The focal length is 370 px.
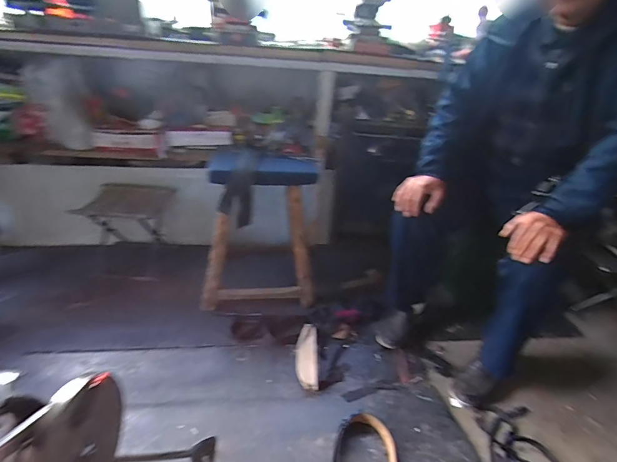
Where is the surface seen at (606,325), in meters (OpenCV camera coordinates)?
(0.916, 0.291, 1.133)

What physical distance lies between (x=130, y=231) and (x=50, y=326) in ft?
1.321

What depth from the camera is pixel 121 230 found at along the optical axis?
4.360ft

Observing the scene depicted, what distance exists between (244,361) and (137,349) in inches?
11.91

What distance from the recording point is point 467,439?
0.875 m

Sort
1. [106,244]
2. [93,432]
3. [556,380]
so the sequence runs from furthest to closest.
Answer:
[106,244]
[556,380]
[93,432]

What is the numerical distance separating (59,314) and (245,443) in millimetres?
712

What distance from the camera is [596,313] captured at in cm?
116.8

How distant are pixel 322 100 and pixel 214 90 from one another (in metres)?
0.404

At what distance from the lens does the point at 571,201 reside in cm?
79.5

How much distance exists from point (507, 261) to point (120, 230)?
123.7 cm

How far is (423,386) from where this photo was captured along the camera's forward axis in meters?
1.016

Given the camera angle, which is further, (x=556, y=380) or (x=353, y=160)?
(x=353, y=160)

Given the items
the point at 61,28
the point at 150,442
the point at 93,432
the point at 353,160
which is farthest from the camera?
the point at 353,160

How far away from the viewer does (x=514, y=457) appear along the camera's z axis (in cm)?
83.9

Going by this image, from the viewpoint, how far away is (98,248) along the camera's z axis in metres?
1.350

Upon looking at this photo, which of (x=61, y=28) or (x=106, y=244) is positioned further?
(x=106, y=244)

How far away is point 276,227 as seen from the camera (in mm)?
1389

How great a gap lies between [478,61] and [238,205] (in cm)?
72.8

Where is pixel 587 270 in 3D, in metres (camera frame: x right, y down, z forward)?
(0.856, 0.122, 1.132)

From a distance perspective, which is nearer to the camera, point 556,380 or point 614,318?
point 556,380

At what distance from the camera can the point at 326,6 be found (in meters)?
1.233

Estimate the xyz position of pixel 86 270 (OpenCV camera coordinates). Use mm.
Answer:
(-756, 135, 1256)
